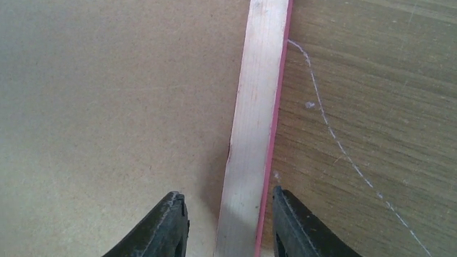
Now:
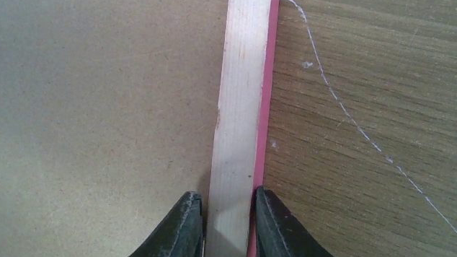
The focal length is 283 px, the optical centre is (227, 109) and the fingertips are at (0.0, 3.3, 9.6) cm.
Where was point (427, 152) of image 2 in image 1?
[413, 191]
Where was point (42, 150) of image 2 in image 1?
[58, 170]
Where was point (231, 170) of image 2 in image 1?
[239, 201]
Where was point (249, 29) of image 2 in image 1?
[262, 74]
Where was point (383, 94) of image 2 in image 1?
[376, 136]
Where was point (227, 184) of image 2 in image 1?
[235, 214]
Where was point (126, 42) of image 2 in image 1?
[145, 74]
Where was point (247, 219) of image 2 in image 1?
[253, 246]
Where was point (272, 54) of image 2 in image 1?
[279, 94]
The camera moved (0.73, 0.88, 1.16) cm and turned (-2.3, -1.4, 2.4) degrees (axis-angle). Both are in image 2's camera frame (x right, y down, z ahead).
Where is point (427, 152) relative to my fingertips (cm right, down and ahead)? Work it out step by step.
Same point in image 1: (413, 191)
Lens distortion: small
Corrected for the turn = (413, 191) rotated by (2.3, 1.4, -2.4) degrees = (424, 172)
Disparity in y = 172 - 152 = 20 px
Pixels from centre = 172 - 109 = 63 px
Depth = (focal length * move down - pixels from centre * move ahead) / disparity = (283 * 0.88 - 63 * 1.16) / 20 = (249.04 - 73.08) / 20 = 175.96 / 20 = 8.8 cm
Right of the camera = (x - centre x) * depth / focal length = (427 - 227) * 8.8 / 283 = 6.2 cm
Down from the camera = (y - centre y) * depth / focal length = (152 - 109) * 8.8 / 283 = 1.3 cm
Offset = (right, down, depth) - fingertips = (6.2, 1.3, 8.8) - (0.0, 3.3, 9.6) = (6.2, -2.0, -0.8) cm
Between the fingers? no
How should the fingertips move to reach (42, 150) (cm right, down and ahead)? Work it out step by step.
Same point in image 1: (58, 170)
Lens distortion: small
Corrected for the turn = (58, 170) rotated by (2.3, 1.4, -2.4) degrees = (71, 164)
Disparity in x = 71 - 42 = 29 px
Pixels from centre = 71 - 227 = -156 px
Depth = (focal length * move right - pixels from centre * move ahead) / disparity = (283 * 0.73 - (-156) * 1.16) / 29 = (206.59 - (-180.96)) / 29 = 387.55 / 29 = 13.4 cm
Right of the camera: about -8.9 cm
Down from the camera: about 2.0 cm
Offset = (right, down, depth) - fingertips = (-8.9, 2.0, 13.4) - (0.0, 3.3, 9.6) = (-8.9, -1.3, 3.8) cm
Between the fingers? no
